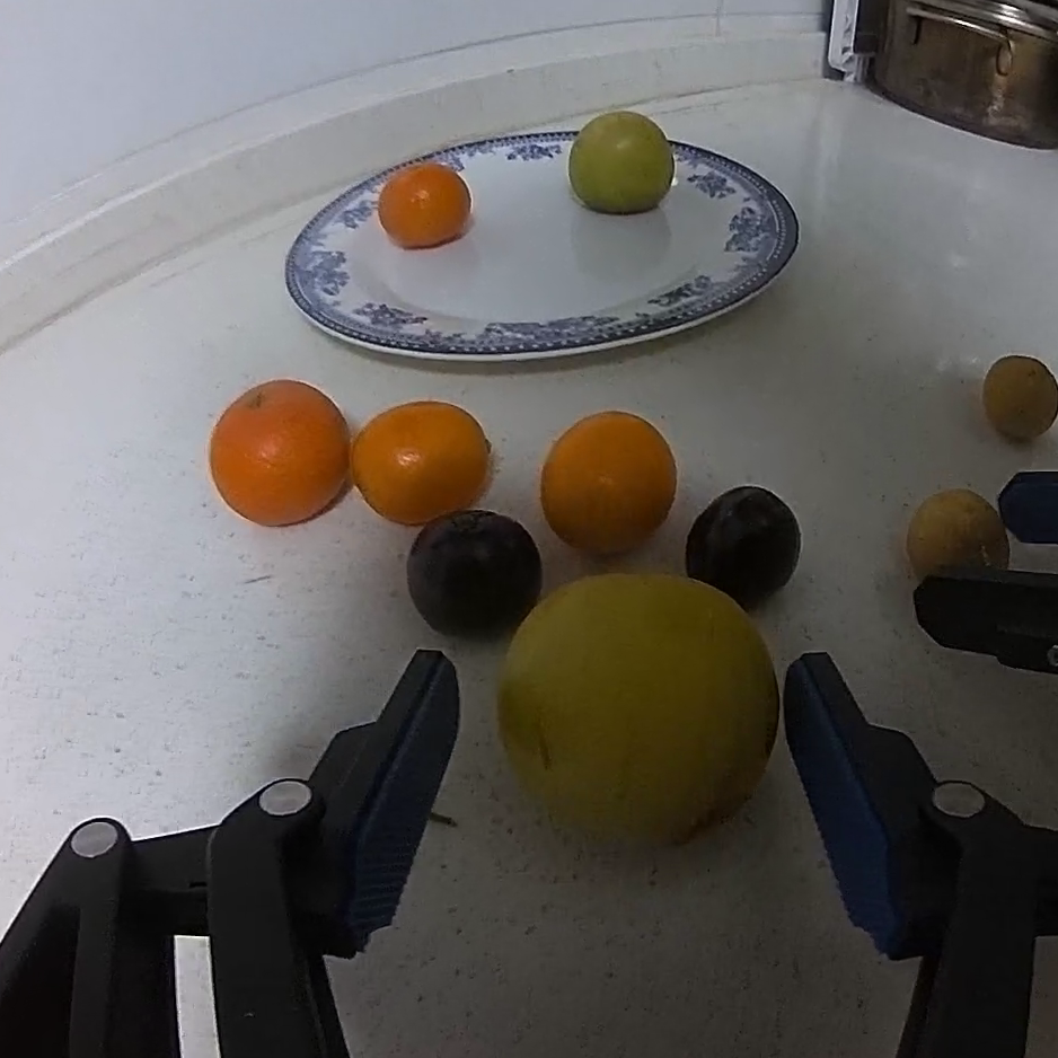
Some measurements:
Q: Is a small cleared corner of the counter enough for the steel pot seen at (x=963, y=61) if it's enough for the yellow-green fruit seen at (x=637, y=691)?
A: no
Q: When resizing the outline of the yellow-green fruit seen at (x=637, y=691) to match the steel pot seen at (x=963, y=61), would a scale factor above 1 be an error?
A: no
